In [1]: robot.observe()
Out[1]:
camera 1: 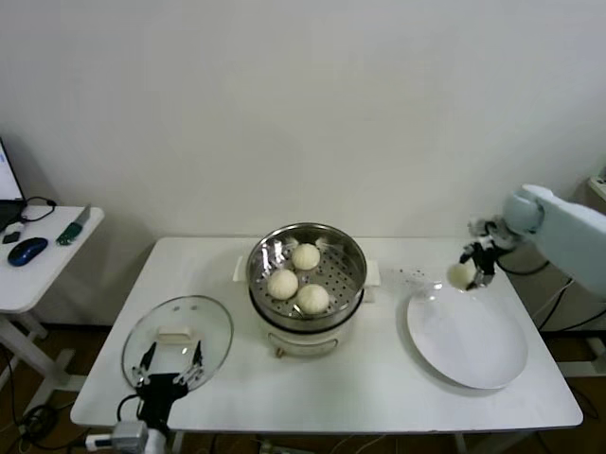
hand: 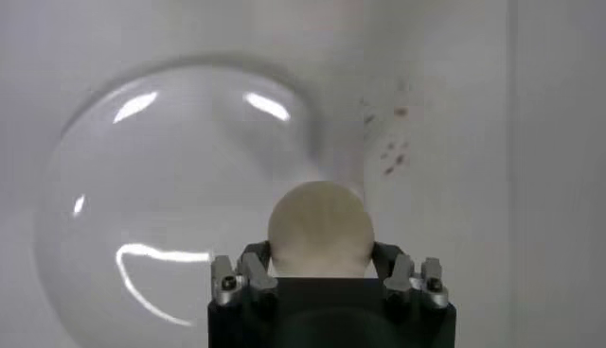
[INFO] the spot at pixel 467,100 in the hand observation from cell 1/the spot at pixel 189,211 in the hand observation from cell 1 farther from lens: spot at pixel 467,100 in the hand observation from cell 1
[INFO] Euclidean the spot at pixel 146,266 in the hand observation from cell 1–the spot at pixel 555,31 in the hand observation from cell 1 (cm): 56
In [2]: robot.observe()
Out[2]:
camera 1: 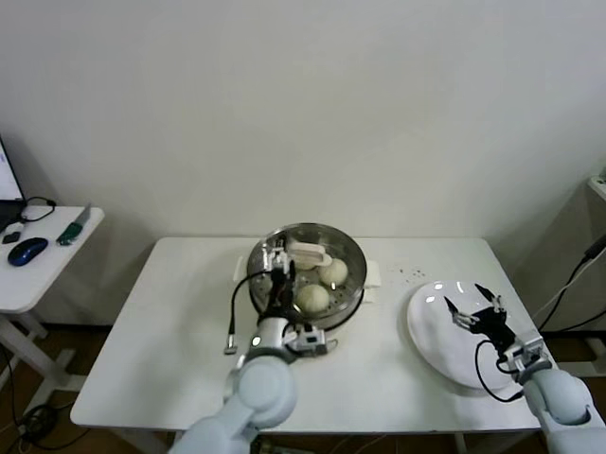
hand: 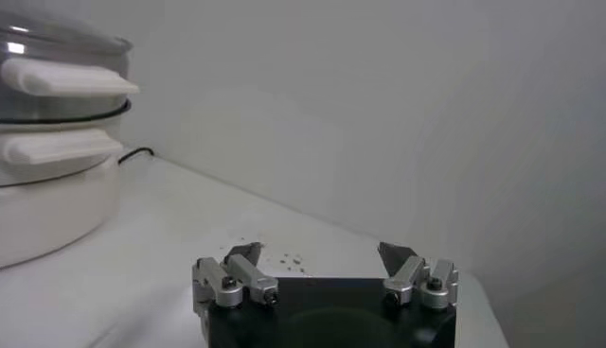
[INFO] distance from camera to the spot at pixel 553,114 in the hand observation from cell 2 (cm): 43
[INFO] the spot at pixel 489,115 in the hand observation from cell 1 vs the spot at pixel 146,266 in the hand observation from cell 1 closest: spot at pixel 146,266 in the hand observation from cell 1
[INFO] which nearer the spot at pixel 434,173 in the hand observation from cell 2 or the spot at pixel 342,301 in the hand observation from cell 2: spot at pixel 342,301 in the hand observation from cell 2
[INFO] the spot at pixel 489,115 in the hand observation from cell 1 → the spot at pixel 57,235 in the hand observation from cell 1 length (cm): 50
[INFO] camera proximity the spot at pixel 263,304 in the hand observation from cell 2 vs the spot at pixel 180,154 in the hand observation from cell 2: spot at pixel 263,304 in the hand observation from cell 2
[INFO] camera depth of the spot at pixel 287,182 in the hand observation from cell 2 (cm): 58
